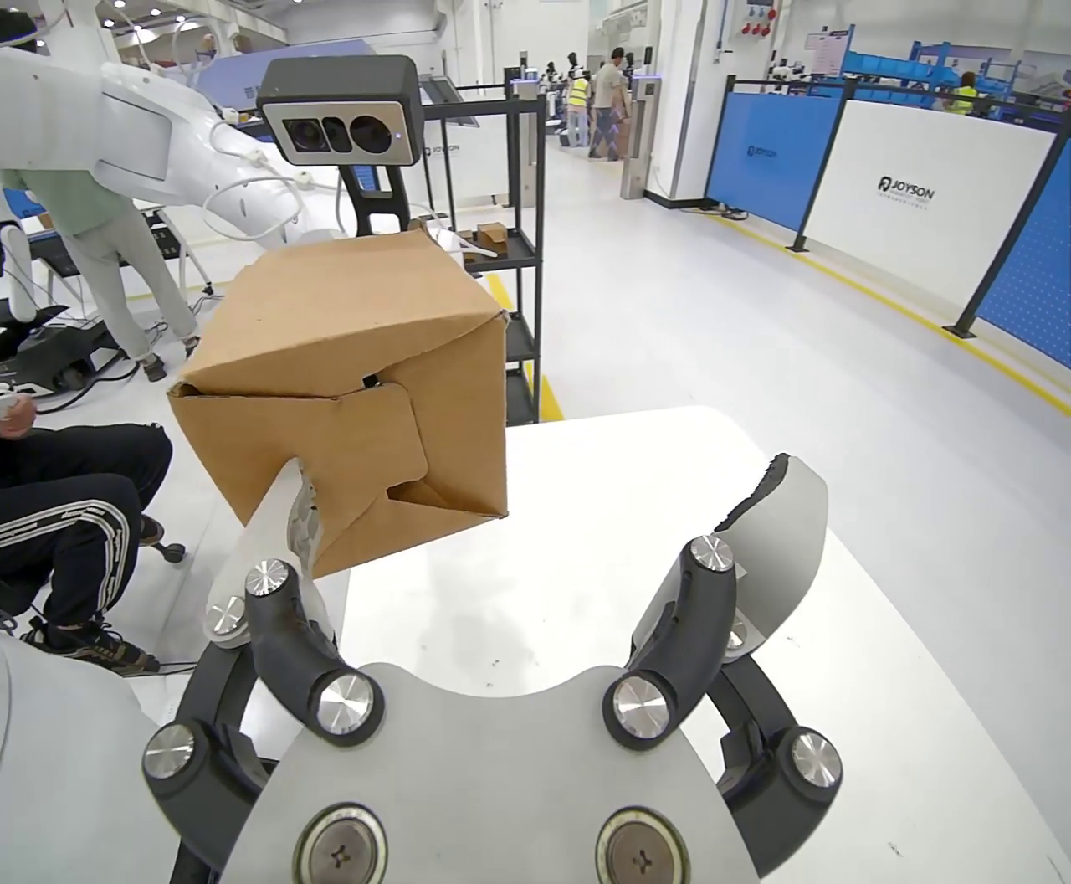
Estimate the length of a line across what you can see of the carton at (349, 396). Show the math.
Actual size ≈ 9.5 cm
Opposite edges: (192, 447), (505, 346)
Size in the image = √((505 - 192)² + (447 - 346)²) = 329 px
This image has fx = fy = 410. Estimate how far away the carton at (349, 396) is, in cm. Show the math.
Distance from the camera = focal length · actual size / size in the image = 410 · 9.5 / 329 = 11.8 cm
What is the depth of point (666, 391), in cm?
181.5
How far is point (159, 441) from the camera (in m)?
1.027
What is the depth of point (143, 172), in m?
0.338
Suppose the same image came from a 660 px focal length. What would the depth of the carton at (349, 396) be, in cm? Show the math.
Distance from the camera = focal length · actual size / size in the image = 660 · 9.5 / 329 = 19.1 cm
